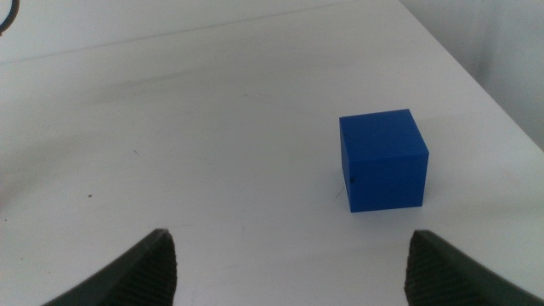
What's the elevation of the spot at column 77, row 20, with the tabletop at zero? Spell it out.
Two inches

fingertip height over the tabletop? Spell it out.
Five inches

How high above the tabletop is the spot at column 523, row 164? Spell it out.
Zero inches

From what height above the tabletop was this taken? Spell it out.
Nine inches

